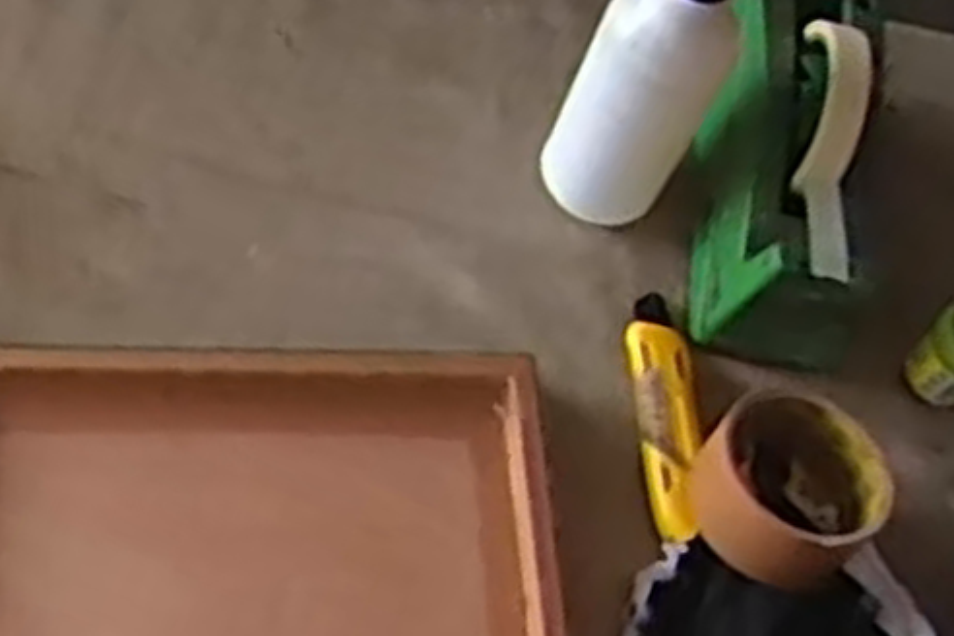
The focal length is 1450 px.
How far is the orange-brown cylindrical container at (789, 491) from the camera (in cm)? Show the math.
Edges: (684, 489), (894, 489)
Physical size ≈ 10.4 cm
Size in the image = 894 - 684 = 210 px
Distance = focal length * physical size / size in the image = 1450 * 10.4 / 210 = 71.8 cm
